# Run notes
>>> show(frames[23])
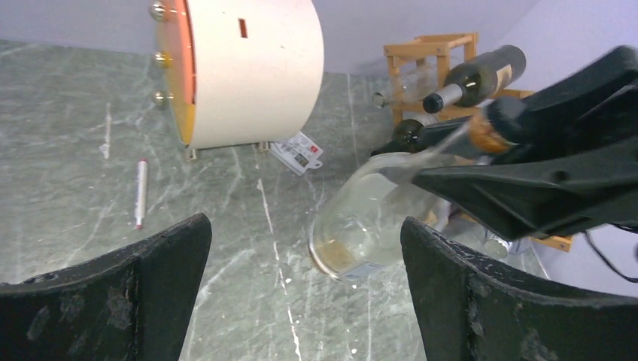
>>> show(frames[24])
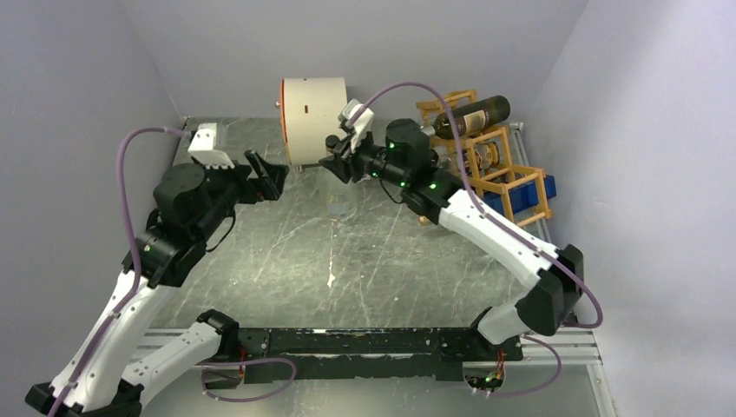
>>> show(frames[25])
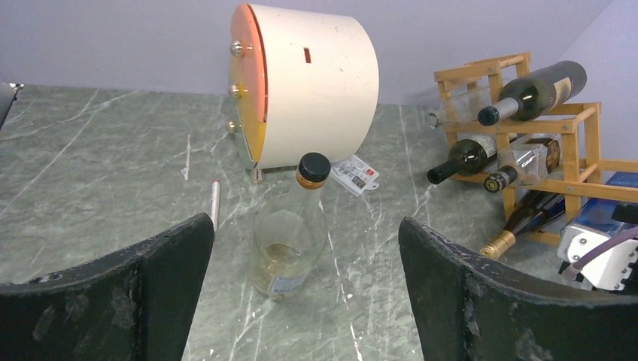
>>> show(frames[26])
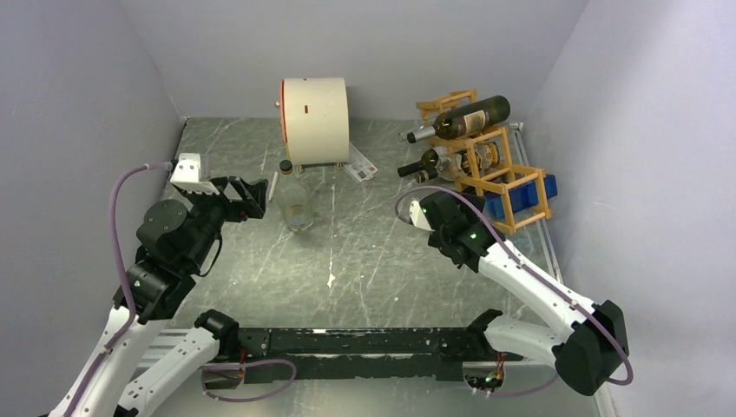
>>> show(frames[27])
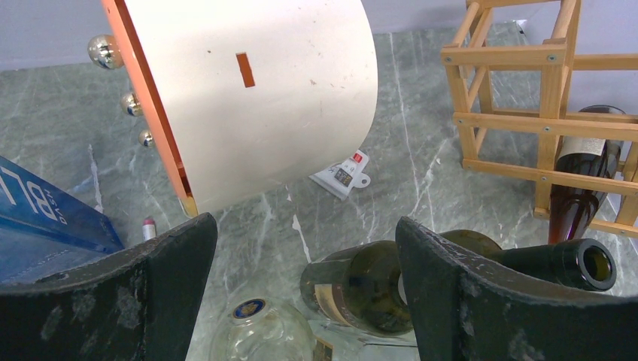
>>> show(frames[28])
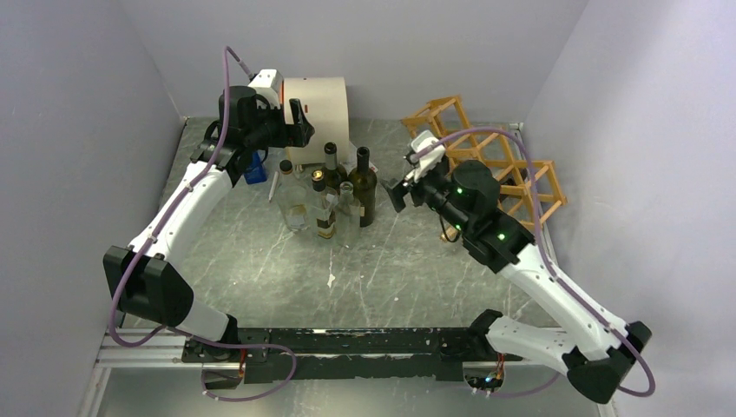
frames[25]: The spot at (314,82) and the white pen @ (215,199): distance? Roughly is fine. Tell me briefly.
Roughly 249 millimetres in a straight line.
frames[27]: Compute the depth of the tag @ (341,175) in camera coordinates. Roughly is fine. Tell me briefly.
The camera is 471 millimetres from the tag @ (341,175).
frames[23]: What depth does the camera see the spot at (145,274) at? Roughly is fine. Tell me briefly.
Looks like 91 millimetres.
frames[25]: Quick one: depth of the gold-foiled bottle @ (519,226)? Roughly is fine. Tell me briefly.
The camera is 558 millimetres from the gold-foiled bottle @ (519,226).
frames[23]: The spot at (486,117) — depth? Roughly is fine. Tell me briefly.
Maybe 190 millimetres.
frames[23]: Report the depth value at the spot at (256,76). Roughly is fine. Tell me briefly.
384 millimetres from the camera.
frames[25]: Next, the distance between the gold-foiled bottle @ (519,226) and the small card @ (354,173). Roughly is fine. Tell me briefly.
Roughly 303 millimetres in a straight line.
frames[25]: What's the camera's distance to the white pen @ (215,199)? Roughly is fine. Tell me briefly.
Close to 527 millimetres.
